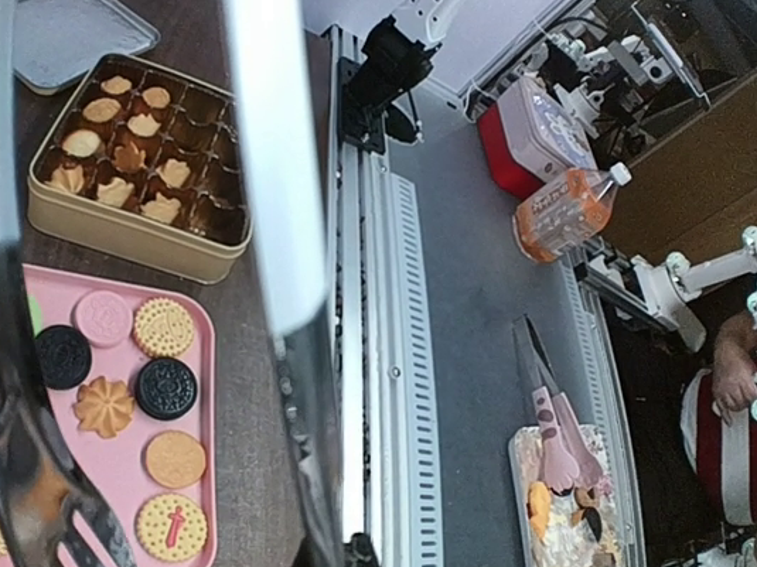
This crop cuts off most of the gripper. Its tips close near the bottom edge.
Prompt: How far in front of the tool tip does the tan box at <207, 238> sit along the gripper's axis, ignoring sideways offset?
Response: about 29.4 cm

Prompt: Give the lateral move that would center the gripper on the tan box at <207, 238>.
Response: left: 10.3 cm

